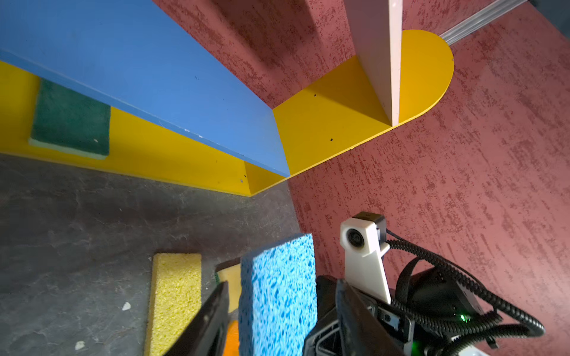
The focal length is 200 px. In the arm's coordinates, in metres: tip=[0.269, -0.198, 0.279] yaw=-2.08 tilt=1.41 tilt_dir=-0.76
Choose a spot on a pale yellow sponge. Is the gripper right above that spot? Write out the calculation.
Pale yellow sponge: pixel (175, 304)
Spot straight below the gripper: (46, 352)
Error right in the picture ≈ 0.105 m
Error up in the picture ≈ 0.060 m
Picture right, in the arm's axes = (cos(yaw), sin(yaw)) = (cos(-2.08), sin(-2.08)) = (-0.487, -0.873)
Picture up, in the arm's axes = (-sin(yaw), cos(yaw)) = (0.873, -0.487)
Move = error right × picture right + error up × picture up = 0.105 × (-0.487, -0.873) + 0.060 × (0.873, -0.487) = (0.001, -0.121) m
New position = tip + move = (0.269, -0.198) + (0.001, -0.121) = (0.270, -0.319) m
Length of the move = √(0.001² + (-0.121)²) = 0.121 m
Lined up (within 0.02 m)? 0.121 ≥ 0.02, so no
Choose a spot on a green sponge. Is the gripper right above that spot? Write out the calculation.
Green sponge: pixel (72, 119)
Spot straight below the gripper: (46, 352)
Error right in the picture ≈ -0.122 m, after correcting for the viewing angle (in raw pixels, the point is right of the landing spot)
Error up in the picture ≈ 0.202 m
Picture right, in the arm's axes = (cos(yaw), sin(yaw)) = (cos(-2.08), sin(-2.08)) = (-0.487, -0.873)
Picture up, in the arm's axes = (-sin(yaw), cos(yaw)) = (0.873, -0.487)
Move = error right × picture right + error up × picture up = -0.122 × (-0.487, -0.873) + 0.202 × (0.873, -0.487) = (0.236, 0.008) m
New position = tip + move = (0.269, -0.198) + (0.236, 0.008) = (0.505, -0.190) m
Length of the move = √(0.236² + 0.008²) = 0.236 m
Lined up (within 0.02 m)? 0.236 ≥ 0.02, so no
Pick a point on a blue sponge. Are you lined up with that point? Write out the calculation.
Blue sponge: pixel (278, 299)
Spot straight below the gripper: (46, 352)
Error right in the picture ≈ 0.035 m
Error up in the picture ≈ 0.011 m
Picture right, in the arm's axes = (cos(yaw), sin(yaw)) = (cos(-2.08), sin(-2.08)) = (-0.487, -0.873)
Picture up, in the arm's axes = (-sin(yaw), cos(yaw)) = (0.873, -0.487)
Move = error right × picture right + error up × picture up = 0.035 × (-0.487, -0.873) + 0.011 × (0.873, -0.487) = (-0.007, -0.036) m
New position = tip + move = (0.269, -0.198) + (-0.007, -0.036) = (0.262, -0.234) m
Length of the move = √((-0.007)² + (-0.036)²) = 0.037 m
Lined up (within 0.02 m)? 0.037 ≥ 0.02, so no
